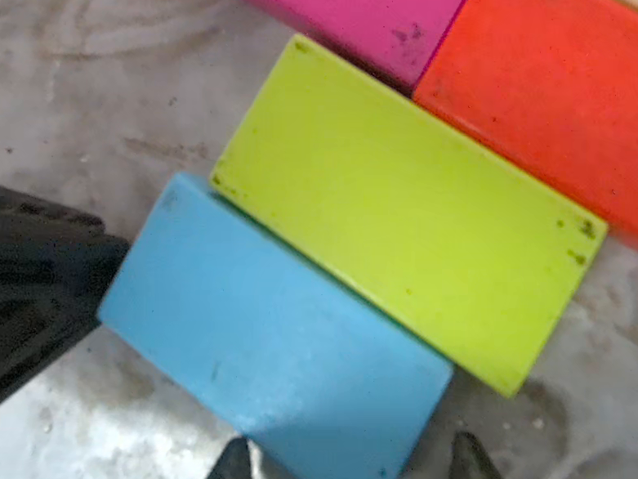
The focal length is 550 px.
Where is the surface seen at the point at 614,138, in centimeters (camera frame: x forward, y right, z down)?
(8.1, 4.6, -1.5)

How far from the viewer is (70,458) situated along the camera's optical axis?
0.394ft

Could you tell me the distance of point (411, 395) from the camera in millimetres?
90

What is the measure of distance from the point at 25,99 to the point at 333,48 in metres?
0.072

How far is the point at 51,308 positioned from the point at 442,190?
0.224 feet

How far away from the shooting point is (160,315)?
0.098m

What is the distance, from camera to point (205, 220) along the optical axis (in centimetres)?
9.7

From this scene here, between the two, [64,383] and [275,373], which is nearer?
[275,373]

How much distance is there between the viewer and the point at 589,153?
0.270 feet

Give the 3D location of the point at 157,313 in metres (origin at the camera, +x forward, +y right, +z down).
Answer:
(0.098, -0.027, 0.011)

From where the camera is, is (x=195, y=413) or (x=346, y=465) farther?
(x=195, y=413)

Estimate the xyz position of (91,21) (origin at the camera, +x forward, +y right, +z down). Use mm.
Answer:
(119, -50, -45)

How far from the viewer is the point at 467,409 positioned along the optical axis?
10.2 cm

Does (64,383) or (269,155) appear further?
(64,383)

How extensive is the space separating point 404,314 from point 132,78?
0.074 metres

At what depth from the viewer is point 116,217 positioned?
0.385 feet

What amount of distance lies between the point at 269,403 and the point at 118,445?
41 mm

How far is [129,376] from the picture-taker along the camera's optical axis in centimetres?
11.7

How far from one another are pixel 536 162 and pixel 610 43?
2.1 centimetres

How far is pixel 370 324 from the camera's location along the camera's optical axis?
0.091 m

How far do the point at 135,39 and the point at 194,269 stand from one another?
0.052 m
